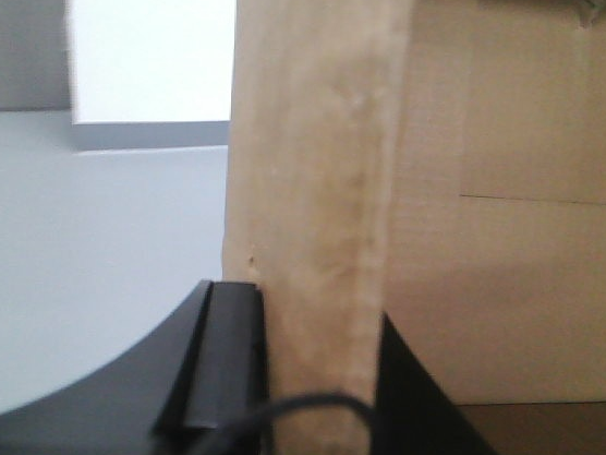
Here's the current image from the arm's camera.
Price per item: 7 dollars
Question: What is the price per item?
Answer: The price is 7 dollars per item.

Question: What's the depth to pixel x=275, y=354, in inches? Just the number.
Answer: 3.7

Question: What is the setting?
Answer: Indoors, with a pale grey floor

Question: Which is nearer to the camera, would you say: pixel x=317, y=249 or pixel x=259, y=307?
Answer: pixel x=317, y=249

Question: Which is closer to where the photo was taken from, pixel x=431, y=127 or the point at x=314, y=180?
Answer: point at x=314, y=180

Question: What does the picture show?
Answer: A close-up of a blurry tan, wood-like surface with an upright edge, with dark gripper parts at the bottom and a pale floor and wall behind.

